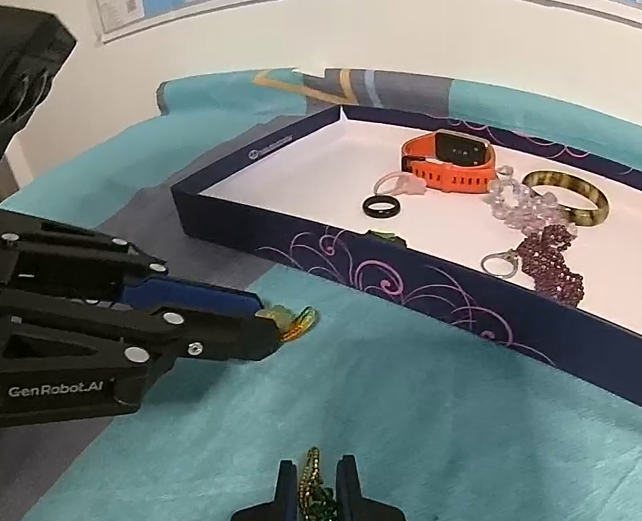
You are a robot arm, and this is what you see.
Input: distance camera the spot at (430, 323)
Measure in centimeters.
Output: Depth: 18.0 cm.
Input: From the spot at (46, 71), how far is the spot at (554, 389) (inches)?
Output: Best guess: 8.2 in.
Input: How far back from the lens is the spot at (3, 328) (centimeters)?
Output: I'd say 9.1 cm.
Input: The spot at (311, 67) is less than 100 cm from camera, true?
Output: yes
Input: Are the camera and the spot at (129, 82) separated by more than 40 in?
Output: no
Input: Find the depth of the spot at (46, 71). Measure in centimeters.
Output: That's 11.1 cm.
